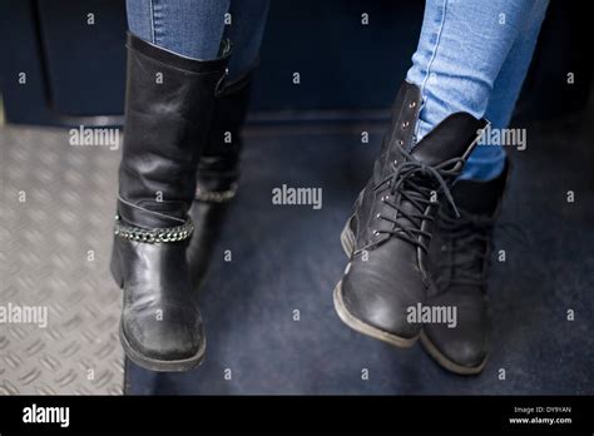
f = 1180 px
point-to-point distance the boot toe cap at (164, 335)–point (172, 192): 0.17 metres.
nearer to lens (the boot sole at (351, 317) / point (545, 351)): The boot sole at (351, 317).
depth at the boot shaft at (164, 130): 1.38 metres.
